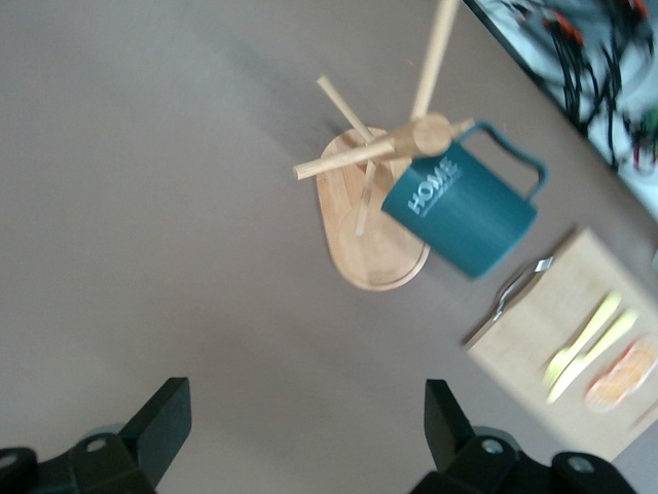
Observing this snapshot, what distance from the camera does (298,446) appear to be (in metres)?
0.60

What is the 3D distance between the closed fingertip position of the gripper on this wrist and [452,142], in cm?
22.4

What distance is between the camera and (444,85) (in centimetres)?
52.0

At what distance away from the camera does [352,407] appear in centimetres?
59.6

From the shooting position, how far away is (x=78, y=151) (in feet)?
1.61

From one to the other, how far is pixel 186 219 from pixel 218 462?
0.36 metres

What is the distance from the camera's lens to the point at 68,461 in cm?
10.1

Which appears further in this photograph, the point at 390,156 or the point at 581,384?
the point at 581,384

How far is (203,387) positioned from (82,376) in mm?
164

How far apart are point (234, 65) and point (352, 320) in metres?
0.37

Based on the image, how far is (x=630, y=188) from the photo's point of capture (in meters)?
0.57

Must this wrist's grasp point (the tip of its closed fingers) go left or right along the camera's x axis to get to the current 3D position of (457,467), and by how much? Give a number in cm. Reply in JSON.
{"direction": "right", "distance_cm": 4.1}

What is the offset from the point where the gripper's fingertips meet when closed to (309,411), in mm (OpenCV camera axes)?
(-23, 175, 426)

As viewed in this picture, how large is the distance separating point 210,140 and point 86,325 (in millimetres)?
300

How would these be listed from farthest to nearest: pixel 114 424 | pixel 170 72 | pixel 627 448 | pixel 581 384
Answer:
pixel 627 448 → pixel 581 384 → pixel 114 424 → pixel 170 72

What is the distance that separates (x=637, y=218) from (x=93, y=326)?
78.8cm

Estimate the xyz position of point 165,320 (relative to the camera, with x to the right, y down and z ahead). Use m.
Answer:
(-0.229, 0.094, 0.543)

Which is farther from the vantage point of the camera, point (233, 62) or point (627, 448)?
point (627, 448)

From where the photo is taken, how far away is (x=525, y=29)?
515 millimetres

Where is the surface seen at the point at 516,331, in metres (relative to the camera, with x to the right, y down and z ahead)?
(0.269, 0.117, 0.579)

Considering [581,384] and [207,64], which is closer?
[207,64]

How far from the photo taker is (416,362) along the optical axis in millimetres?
592

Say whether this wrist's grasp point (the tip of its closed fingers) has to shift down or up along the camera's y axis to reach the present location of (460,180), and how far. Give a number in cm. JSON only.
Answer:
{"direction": "up", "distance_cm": 11.4}

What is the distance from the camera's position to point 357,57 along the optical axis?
0.50 meters

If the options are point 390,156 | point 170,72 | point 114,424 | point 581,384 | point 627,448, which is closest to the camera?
point 390,156

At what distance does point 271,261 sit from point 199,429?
273 millimetres

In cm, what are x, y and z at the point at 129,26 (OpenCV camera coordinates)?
(-24.2, -26.8, 47.0)
